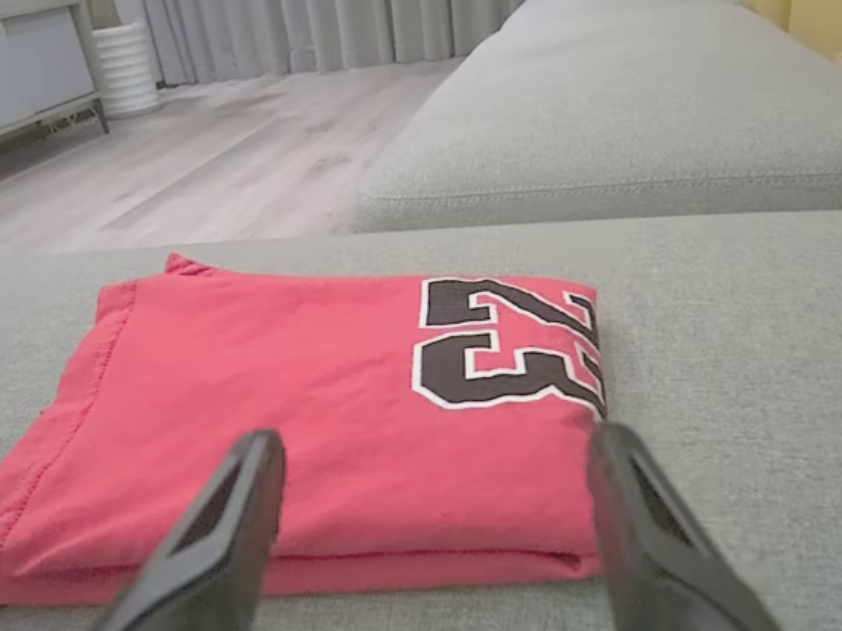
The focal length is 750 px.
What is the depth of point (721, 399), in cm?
26.4
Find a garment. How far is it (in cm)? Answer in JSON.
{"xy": [332, 421], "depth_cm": 22.9}
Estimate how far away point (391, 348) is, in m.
0.252
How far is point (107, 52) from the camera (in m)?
3.161
